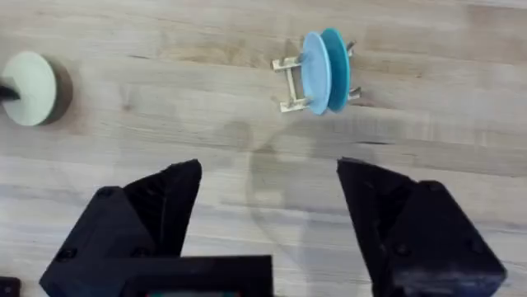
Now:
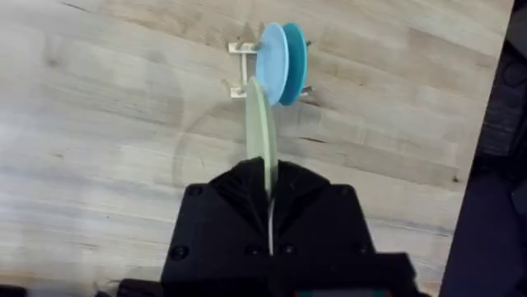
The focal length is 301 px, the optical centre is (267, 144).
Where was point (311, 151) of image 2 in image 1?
[373, 155]
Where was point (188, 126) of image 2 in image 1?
[246, 146]
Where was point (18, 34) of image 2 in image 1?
[100, 88]
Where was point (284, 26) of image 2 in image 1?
[322, 33]
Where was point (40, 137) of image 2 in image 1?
[123, 172]
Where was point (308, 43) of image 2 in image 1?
[350, 44]
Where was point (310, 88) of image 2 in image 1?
[359, 90]
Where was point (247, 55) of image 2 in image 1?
[292, 69]
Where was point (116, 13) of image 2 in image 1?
[172, 55]
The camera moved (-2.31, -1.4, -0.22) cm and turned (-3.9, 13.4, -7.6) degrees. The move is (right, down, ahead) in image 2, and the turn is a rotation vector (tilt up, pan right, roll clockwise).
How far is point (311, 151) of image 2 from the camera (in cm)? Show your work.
Match in image 1: (373, 155)
Lens distortion: small
Corrected for the turn = (373, 155) rotated by (3.9, -13.4, 7.6) degrees = (298, 143)
Shift in x = 298 - 311 = -13 px
Pixels from centre = 298 - 267 = 31 px
Depth = (focal length * move right - pixels from centre * move ahead) / shift = (301 * (-2.31) - 31 * (-0.22)) / (-13) = (-695.31 - (-6.82)) / (-13) = -688.49 / (-13) = 53.0 cm
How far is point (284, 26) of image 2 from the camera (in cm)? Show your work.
Match in image 1: (322, 33)
Lens distortion: small
Corrected for the turn = (322, 33) rotated by (3.9, -13.4, 7.6) degrees = (267, 15)
Shift in x = 267 - 284 = -17 px
Pixels from centre = 267 - 267 = 0 px
Depth = (focal length * move right - pixels from centre * move ahead) / shift = (301 * (-2.31) - 0 * (-0.22)) / (-17) = (-695.31 - 0) / (-17) = -695.31 / (-17) = 40.9 cm
